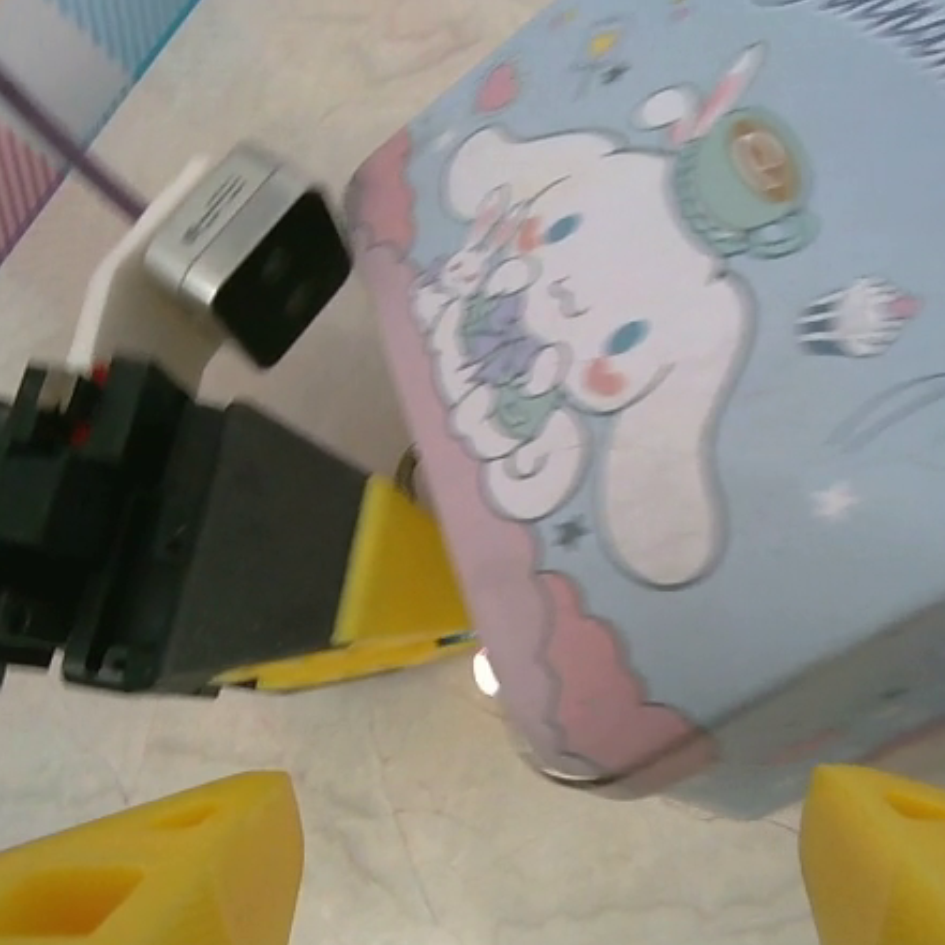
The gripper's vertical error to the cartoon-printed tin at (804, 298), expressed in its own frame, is 42mm up.
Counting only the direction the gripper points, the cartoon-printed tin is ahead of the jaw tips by 64mm.
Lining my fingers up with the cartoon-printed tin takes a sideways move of 41mm to the right.
